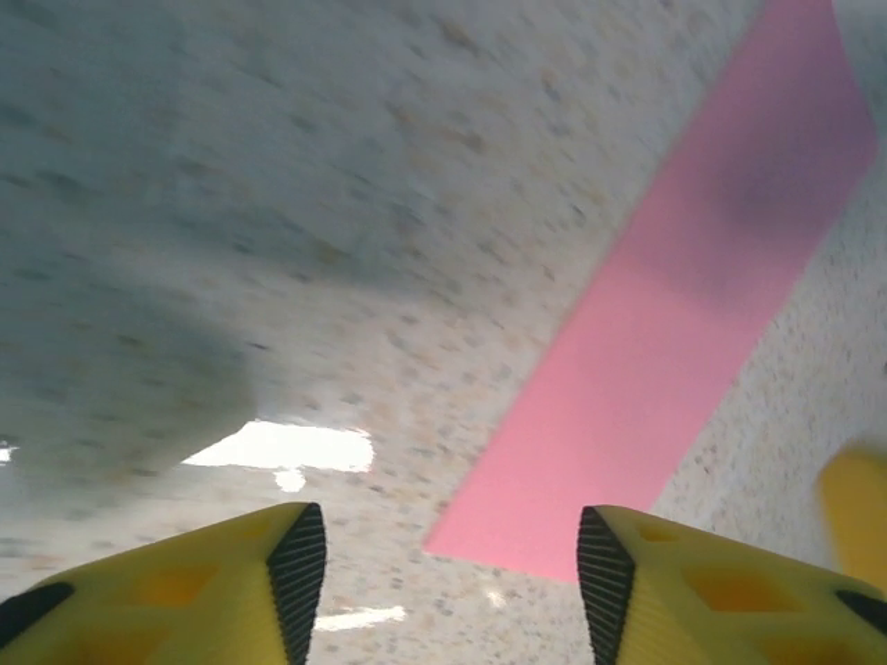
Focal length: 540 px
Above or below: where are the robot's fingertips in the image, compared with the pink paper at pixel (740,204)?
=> below
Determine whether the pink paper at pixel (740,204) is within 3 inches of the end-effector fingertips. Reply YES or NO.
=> NO
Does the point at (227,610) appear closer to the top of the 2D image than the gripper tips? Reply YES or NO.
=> NO
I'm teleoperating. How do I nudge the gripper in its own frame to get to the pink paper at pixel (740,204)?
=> 3.5 inches right / 1.3 inches up / 3.9 inches forward
